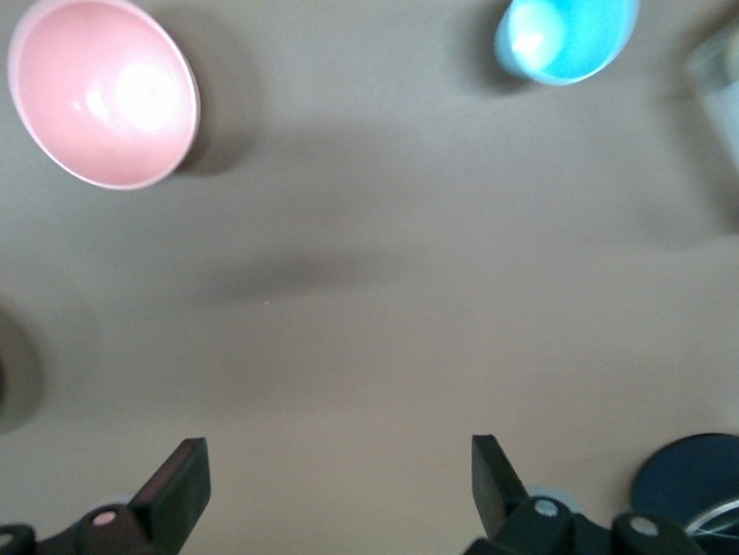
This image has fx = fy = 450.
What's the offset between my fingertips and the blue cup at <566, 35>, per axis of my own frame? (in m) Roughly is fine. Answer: right 0.17 m / up 0.23 m / forward 0.21 m
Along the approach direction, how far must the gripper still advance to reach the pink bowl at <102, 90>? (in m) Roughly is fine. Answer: 0.23 m
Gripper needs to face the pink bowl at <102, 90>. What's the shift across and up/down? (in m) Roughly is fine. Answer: left 0.21 m / up 0.19 m
